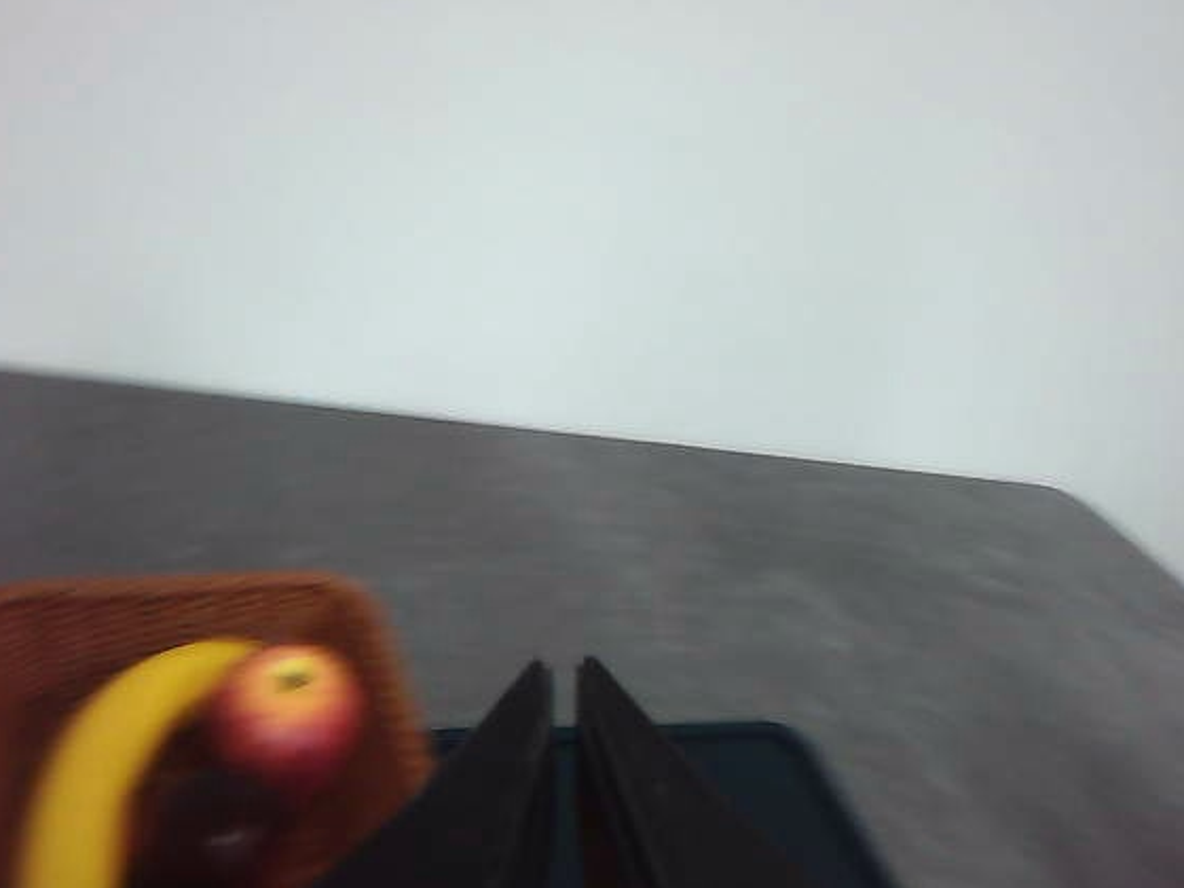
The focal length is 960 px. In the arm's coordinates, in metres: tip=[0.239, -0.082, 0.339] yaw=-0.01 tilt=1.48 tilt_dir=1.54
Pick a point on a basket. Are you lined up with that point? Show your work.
Basket: pixel (1, 650)
Where the gripper would land if lowered straight down: below the image
Error right in the image: about -0.194 m
Error up in the image: about 0.257 m
Image right, in the arm's axes = (cos(yaw), sin(yaw)) = (cos(-0.01), sin(-0.01)) = (1.000, -0.010)
Image up, in the arm's axes = (-sin(yaw), cos(yaw)) = (0.010, 1.000)
Move = error right * image right + error up * image up = -0.194 * (1.000, -0.010) + 0.257 * (0.010, 1.000) = (-0.191, 0.259) m
Goal = tip + move = (0.239, -0.082) + (-0.191, 0.259) = (0.048, 0.177) m
Length of the move = sqrt((-0.191)^2 + 0.259^2) = 0.322 m
Lined up (within 0.02 m)? 0.322 >= 0.02, so no
